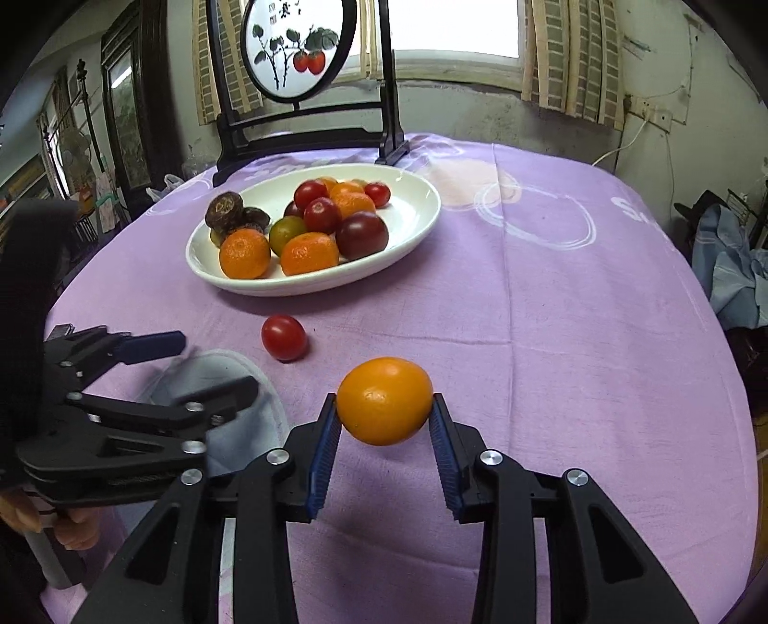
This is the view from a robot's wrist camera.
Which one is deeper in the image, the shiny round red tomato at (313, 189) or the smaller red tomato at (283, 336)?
the shiny round red tomato
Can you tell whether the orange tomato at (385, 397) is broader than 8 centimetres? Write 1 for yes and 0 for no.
0
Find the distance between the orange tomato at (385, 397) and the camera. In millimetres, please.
101 millimetres
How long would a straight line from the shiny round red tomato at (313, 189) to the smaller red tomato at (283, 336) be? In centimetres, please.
13.2 centimetres
